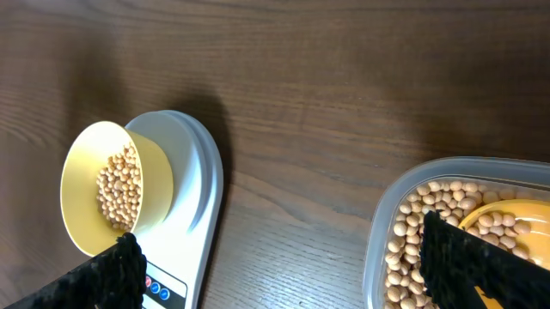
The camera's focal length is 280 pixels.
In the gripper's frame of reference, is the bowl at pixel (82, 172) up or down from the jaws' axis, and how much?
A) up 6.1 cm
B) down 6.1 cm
B
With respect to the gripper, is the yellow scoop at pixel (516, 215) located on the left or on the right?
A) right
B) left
A
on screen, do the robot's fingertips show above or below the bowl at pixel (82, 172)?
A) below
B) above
A
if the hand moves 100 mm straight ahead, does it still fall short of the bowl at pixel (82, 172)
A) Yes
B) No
A
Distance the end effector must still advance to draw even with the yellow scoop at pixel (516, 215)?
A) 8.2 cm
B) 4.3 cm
B
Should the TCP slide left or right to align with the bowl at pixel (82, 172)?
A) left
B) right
A
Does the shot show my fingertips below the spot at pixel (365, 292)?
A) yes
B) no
B
